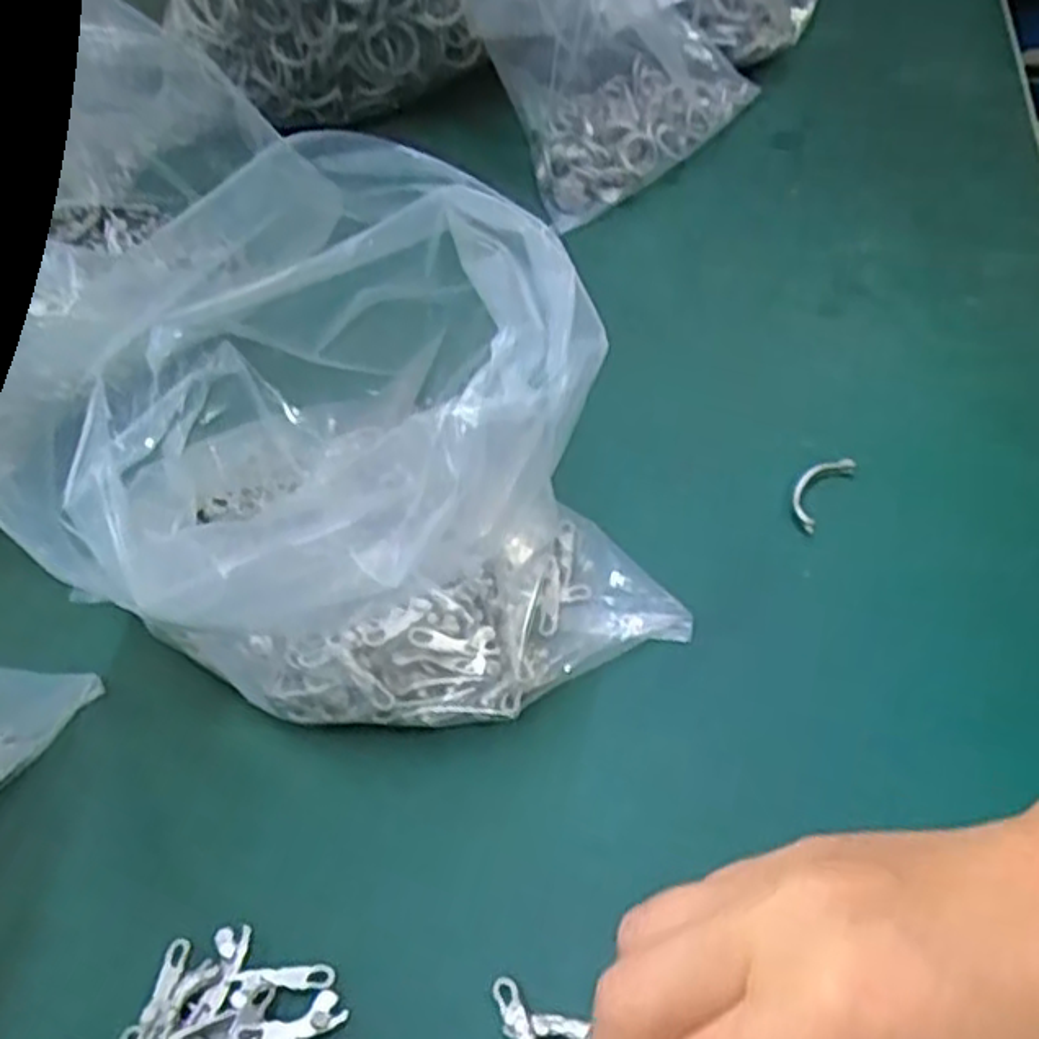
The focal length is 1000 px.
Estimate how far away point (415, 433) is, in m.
0.240
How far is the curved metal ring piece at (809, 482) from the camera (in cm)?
35.9
